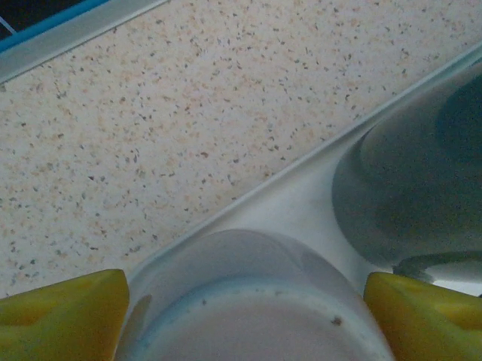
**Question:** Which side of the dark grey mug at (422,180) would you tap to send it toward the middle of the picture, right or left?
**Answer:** right

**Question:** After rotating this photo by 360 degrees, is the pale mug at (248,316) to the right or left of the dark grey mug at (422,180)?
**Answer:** left

